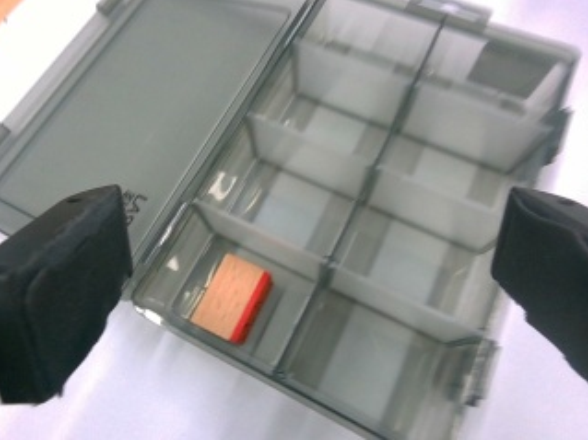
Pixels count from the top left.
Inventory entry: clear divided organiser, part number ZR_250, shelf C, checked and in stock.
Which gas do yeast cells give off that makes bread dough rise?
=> Yeast gives off carbon dioxide, which makes the dough rise.
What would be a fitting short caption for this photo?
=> Open organiser between gripper fingers
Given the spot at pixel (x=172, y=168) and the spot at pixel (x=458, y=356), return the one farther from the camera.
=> The spot at pixel (x=172, y=168) is the farther one.
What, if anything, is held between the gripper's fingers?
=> Nothing
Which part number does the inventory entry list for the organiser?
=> ZR_250
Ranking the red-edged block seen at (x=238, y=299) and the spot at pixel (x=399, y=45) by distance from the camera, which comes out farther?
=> The spot at pixel (x=399, y=45) is further.
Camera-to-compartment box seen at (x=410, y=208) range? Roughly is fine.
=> Roughly 0.19 m from the viewpoint.
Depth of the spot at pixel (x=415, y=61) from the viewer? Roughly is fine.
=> I'd say 0.23 m.
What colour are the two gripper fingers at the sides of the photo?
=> The gripper fingers are black.
